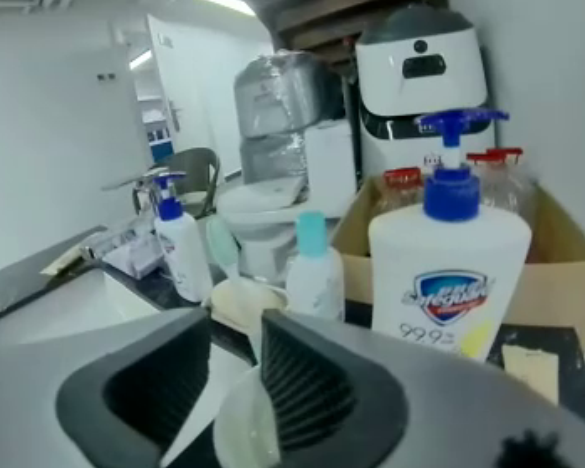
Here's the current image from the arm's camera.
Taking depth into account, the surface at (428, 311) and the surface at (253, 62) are 1431 mm apart.
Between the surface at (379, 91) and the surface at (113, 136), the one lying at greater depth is the surface at (113, 136).
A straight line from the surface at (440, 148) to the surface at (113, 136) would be 2426 mm long.
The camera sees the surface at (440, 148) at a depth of 912 mm.
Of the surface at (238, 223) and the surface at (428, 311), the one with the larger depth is the surface at (238, 223).
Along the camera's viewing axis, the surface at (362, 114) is 1043 mm out.
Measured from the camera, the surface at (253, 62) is 1165 mm away.
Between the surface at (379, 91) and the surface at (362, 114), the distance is 136 mm.
